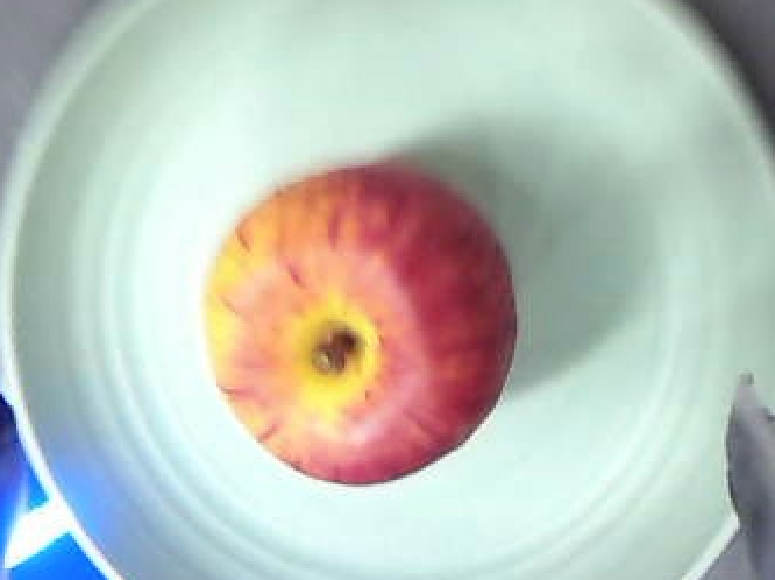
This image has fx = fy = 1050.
Q1. Is the fingertip distance to the pale green plate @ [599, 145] shorter than 30 centimetres? Return a boolean.
A1. true

